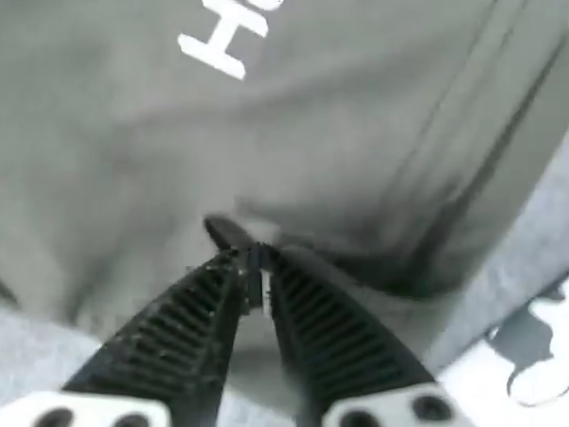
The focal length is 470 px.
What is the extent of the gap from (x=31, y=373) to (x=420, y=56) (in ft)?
0.665

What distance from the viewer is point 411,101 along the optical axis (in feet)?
0.455

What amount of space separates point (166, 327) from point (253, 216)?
62 mm

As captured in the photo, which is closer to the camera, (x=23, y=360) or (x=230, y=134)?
(x=230, y=134)

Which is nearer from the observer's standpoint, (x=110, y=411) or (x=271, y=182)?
(x=110, y=411)

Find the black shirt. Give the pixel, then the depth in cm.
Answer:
(359, 107), 13.9 cm

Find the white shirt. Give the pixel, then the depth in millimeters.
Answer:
(555, 355), 175 millimeters

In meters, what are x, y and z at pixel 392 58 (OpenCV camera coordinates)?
(0.032, -0.046, 0.136)

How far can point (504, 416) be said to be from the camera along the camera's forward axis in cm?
19.1

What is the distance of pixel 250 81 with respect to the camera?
5.47 inches

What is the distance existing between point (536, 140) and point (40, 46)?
15.8 centimetres

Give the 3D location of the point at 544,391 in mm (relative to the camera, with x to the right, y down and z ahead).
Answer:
(101, 69, 183)

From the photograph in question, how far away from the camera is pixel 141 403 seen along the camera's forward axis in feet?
0.255

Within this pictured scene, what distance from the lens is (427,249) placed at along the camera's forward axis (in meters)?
0.158

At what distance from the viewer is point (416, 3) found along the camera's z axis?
13.1 cm

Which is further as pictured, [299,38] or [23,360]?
[23,360]

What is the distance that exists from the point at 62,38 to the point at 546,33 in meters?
0.143

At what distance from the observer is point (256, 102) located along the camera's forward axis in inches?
5.50

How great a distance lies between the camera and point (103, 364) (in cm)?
8.9
